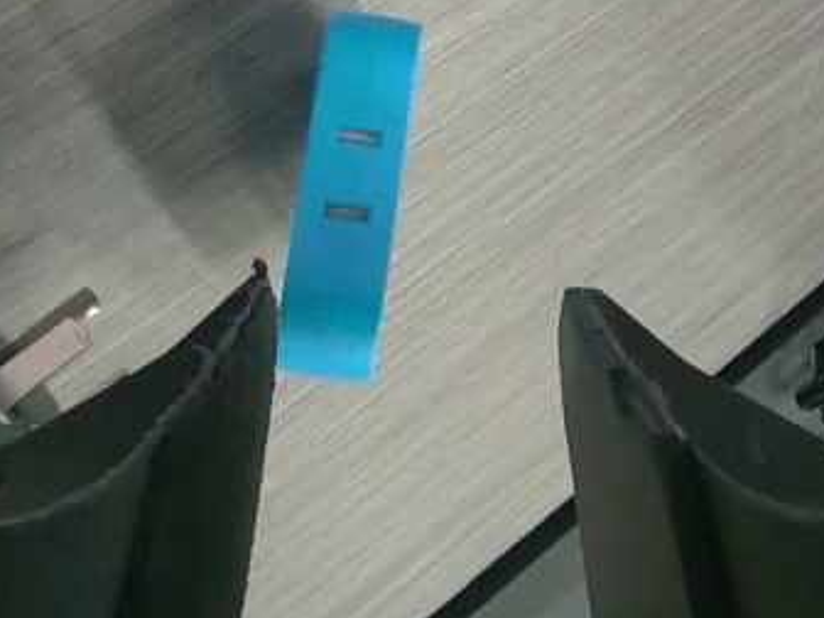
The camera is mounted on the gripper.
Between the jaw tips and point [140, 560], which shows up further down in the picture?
point [140, 560]
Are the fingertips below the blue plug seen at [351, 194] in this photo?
yes
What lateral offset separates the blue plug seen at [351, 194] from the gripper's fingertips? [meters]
0.012 to the left
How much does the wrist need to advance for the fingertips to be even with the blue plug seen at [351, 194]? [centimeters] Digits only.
1.8
